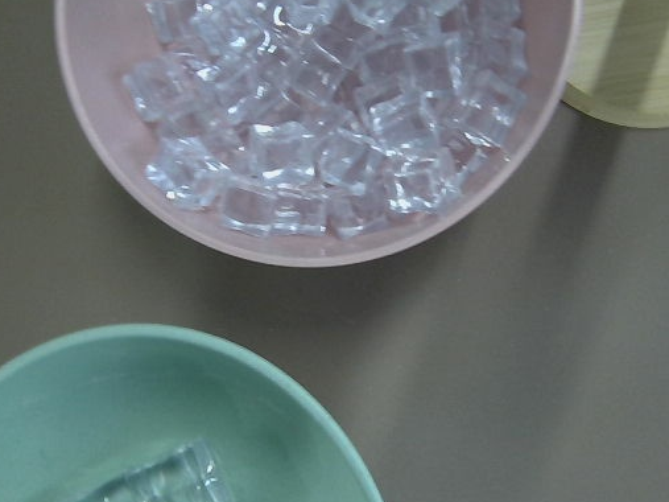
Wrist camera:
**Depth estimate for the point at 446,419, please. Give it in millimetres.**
330 mm

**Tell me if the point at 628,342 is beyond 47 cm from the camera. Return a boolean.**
False

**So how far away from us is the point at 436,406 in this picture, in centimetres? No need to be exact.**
33 cm

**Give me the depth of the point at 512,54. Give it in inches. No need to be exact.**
10 in

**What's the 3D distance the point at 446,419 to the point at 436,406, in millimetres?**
9 mm

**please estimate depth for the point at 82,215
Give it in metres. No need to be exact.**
0.34 m

